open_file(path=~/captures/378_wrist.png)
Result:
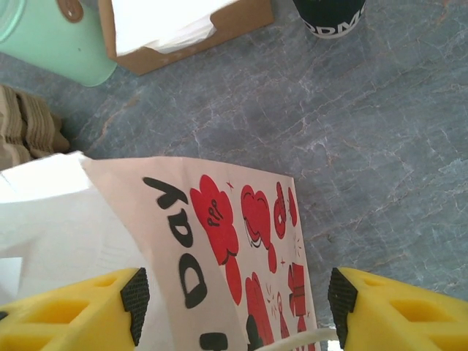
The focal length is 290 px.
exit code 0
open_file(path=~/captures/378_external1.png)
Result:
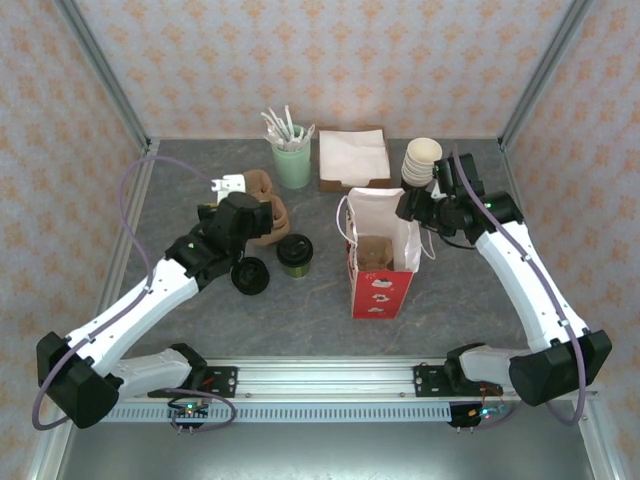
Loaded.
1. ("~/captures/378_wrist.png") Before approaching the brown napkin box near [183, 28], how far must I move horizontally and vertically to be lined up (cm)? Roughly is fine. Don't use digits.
six centimetres to the left / eight centimetres up
